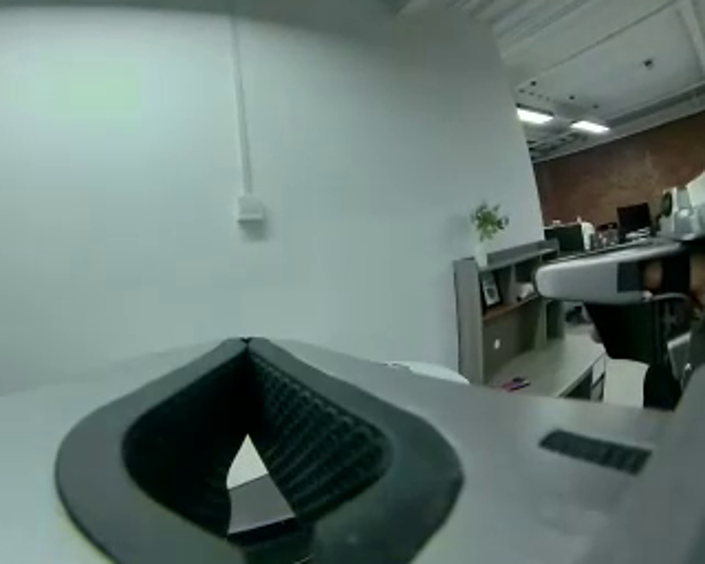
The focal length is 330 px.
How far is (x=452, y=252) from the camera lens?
1.682 meters

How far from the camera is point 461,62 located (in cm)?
177.9

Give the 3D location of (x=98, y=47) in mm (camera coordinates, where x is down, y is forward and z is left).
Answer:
(-806, 736, 871)

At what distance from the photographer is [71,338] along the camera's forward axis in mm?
825

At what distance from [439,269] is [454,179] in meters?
0.468

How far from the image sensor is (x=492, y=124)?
6.242ft

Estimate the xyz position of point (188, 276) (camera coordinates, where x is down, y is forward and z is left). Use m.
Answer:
(0.002, 1.017, 0.528)

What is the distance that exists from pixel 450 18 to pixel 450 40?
212 mm

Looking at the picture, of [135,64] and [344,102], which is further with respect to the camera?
[344,102]

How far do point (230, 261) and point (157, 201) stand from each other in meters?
0.324

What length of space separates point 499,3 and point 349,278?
2126 mm

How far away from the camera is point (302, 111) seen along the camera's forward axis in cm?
120.8

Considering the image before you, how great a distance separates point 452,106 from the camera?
1.705 metres

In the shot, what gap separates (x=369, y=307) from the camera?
1.420 metres

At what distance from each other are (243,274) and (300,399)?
1087 mm

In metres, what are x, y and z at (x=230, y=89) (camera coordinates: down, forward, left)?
(-0.713, 1.035, 0.430)

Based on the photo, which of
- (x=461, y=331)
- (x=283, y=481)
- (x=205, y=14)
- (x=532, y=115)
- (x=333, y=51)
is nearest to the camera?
(x=283, y=481)

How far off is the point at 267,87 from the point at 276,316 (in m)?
0.888

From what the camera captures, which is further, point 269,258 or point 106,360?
point 269,258

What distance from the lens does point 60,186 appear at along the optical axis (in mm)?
749

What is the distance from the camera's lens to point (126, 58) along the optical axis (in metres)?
0.803

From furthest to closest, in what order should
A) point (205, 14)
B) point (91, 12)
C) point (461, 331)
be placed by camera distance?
point (461, 331) → point (205, 14) → point (91, 12)

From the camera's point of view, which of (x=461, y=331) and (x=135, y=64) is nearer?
(x=135, y=64)
